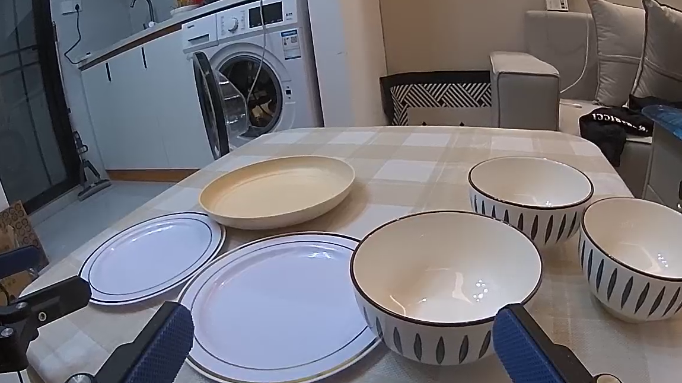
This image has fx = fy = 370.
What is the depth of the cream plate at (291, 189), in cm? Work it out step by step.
True span ~ 19.3 cm
Opposite edges: (203, 208), (354, 178)
Apparent span = sqrt((354 - 203)**2 + (208 - 178)**2) = 154 px
Depth = focal length * true span / apparent span = 370 * 19.3 / 154 = 46.4 cm
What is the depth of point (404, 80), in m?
1.689
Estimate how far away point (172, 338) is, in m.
0.091
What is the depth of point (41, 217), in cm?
173.2
